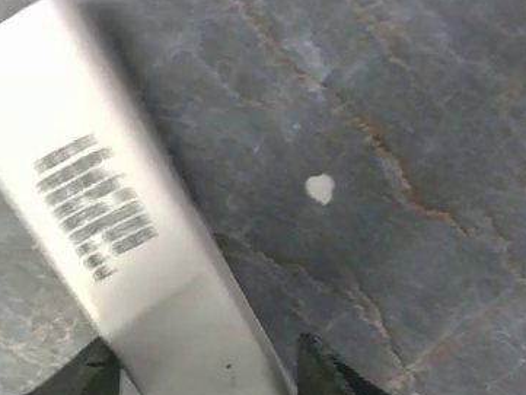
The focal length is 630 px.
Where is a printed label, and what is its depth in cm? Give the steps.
Location: (102, 222)
Edges: (60, 148), (122, 253)
Size in the image = √((122 − 60)² + (253 − 148)²) = 122 px
True size ≈ 2.4 cm
Distance = focal length × true size ÷ size in the image = 630 × 2.4 ÷ 122 = 12.4 cm
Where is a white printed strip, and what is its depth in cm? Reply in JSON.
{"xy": [29, 88], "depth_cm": 11.5}
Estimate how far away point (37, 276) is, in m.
0.156
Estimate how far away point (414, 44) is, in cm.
13.8
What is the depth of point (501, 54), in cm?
13.8
